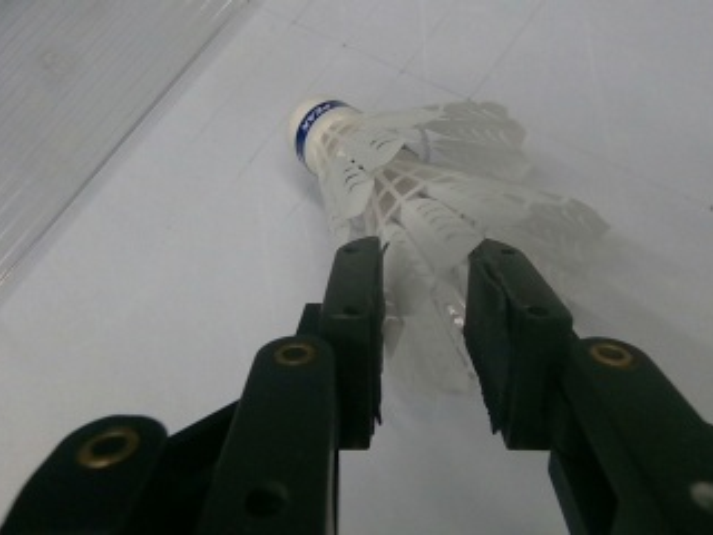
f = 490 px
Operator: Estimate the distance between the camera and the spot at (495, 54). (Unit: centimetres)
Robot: around 17.4 cm
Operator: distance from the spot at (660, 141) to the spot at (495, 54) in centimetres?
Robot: around 6.5 cm
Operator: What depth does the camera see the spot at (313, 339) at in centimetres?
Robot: around 7.6 cm
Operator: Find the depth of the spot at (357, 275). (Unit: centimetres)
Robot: around 9.0 cm
